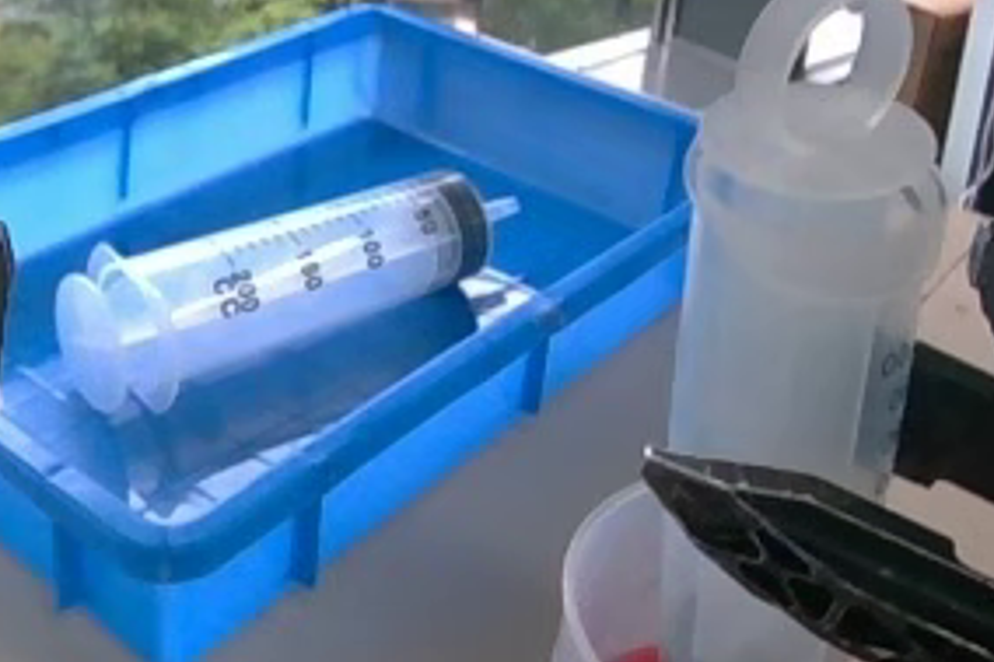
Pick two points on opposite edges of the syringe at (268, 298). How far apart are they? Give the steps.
True size ~ 15.1 cm
Edge pixels: (59, 344), (487, 251)
Size in the image = sqrt((487 - 59)**2 + (344 - 251)**2) = 438 px
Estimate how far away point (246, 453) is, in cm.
42.1
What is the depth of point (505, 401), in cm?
44.0
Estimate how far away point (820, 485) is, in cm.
23.2
